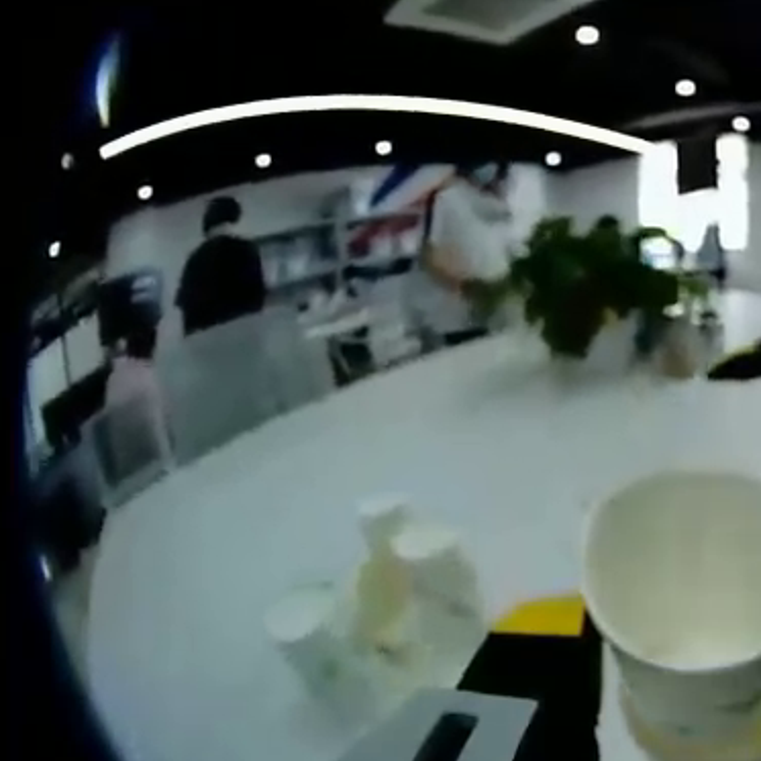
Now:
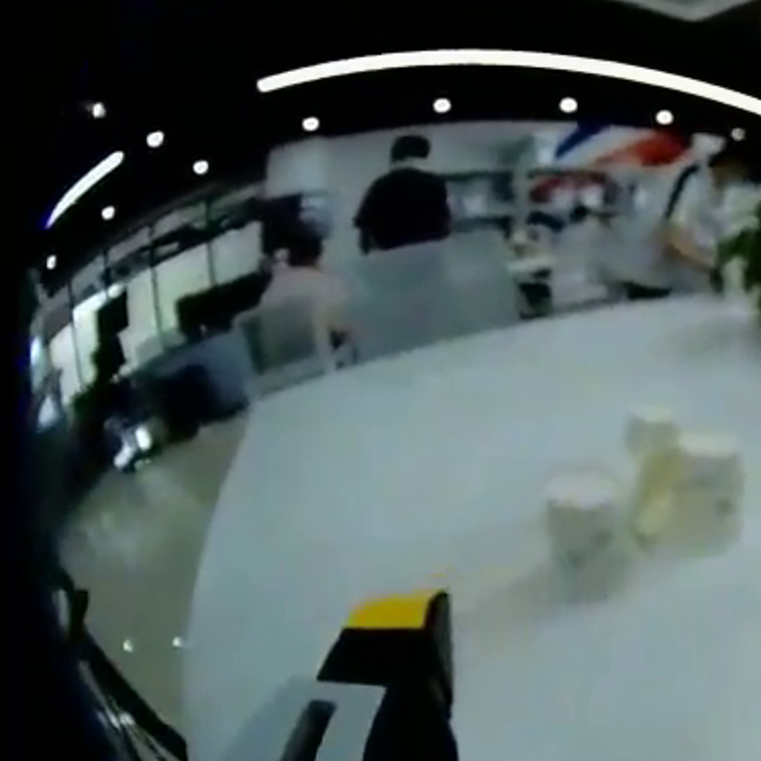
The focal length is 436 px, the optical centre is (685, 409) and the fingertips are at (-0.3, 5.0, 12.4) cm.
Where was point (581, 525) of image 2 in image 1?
[307, 654]
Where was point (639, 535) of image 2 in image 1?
[384, 649]
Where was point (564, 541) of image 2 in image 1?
[305, 667]
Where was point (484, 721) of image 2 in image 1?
out of view
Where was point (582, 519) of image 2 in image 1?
[302, 648]
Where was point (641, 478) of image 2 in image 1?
[361, 591]
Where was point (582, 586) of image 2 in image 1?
[344, 707]
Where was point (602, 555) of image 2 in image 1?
[341, 683]
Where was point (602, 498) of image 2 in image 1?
[315, 625]
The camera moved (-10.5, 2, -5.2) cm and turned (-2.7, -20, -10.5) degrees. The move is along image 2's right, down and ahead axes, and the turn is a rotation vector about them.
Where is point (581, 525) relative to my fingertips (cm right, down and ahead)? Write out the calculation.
Match in image 1: (307, 654)
Lens distortion: too large to triangulate
Depth ≈ 26.3 cm
Right of the camera ≈ -6.6 cm
Down from the camera ≈ 7.3 cm
From the fingertips = (right, down, depth) - fingertips = (-6.6, 7.3, 26.3) - (-0.3, 5.0, 12.4) = (-6.3, 2.3, 13.9) cm
Would the fingertips close on that exact spot? no
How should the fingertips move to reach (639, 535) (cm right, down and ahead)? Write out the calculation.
Match in image 1: (384, 649)
Lens distortion: too large to triangulate
Depth ≈ 34.4 cm
Right of the camera ≈ -3.8 cm
Down from the camera ≈ 10.3 cm
From the fingertips = (right, down, depth) - fingertips = (-3.8, 10.3, 34.4) - (-0.3, 5.0, 12.4) = (-3.5, 5.3, 22.0) cm
Would the fingertips close on that exact spot? no
